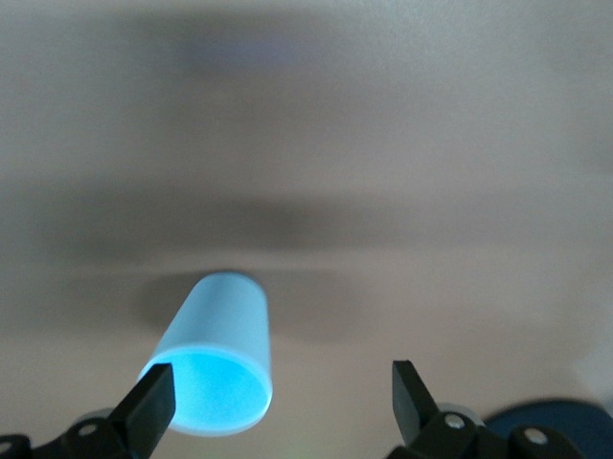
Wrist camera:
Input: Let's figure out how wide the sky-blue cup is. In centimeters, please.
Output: around 6.7 centimeters
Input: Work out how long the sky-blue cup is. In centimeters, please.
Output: around 10.0 centimeters
